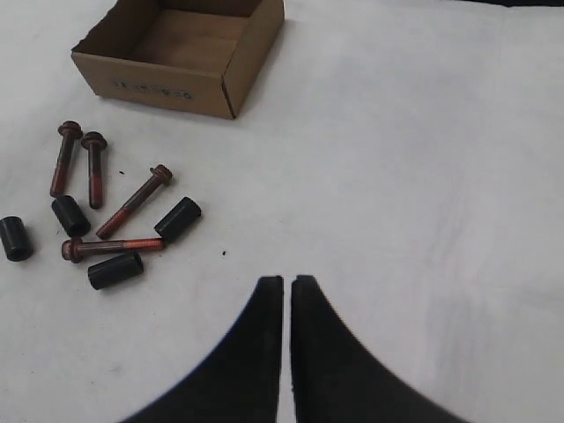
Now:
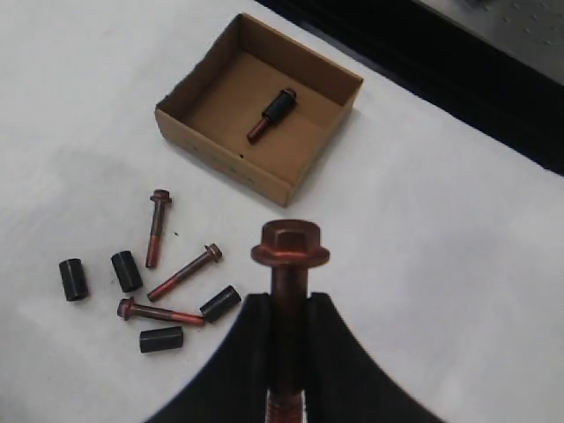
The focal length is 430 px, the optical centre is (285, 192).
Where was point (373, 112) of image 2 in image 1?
[306, 17]
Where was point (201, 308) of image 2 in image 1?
[155, 227]
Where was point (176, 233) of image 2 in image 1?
[122, 172]
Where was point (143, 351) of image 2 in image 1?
[97, 287]
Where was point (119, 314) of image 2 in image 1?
[65, 257]
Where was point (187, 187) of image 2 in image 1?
[127, 129]
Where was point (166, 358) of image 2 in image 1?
[127, 291]
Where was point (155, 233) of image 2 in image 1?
[92, 171]
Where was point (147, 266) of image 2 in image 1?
[92, 207]
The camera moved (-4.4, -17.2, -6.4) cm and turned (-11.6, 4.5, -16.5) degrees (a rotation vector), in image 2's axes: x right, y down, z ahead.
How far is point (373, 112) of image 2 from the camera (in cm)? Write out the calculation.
In image 1: (306, 17)
Lens distortion: small
Without the rotation = (306, 17) rotated by (11.6, -4.5, 16.5) degrees = (340, -82)
Shift in y = -82 - 112 = -194 px
Pixels from centre = -82 - 192 = -274 px
Depth = (focal length * move down - pixels from centre * move ahead) / shift = (430 * (-17.2) - (-274) * (-6.4)) / (-194) = (-7396 - 1753.6) / (-194) = -9149.6 / (-194) = 47.2 cm
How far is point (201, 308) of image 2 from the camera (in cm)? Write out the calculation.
In image 1: (155, 227)
Lens distortion: small
Without the rotation = (155, 227) rotated by (11.6, -4.5, 16.5) degrees = (123, 95)
Shift in y = 95 - 308 = -213 px
Pixels from centre = 95 - 192 = -97 px
Depth = (focal length * move down - pixels from centre * move ahead) / shift = (430 * (-17.2) - (-97) * (-6.4)) / (-213) = (-7396 - 620.8) / (-213) = -8016.8 / (-213) = 37.6 cm
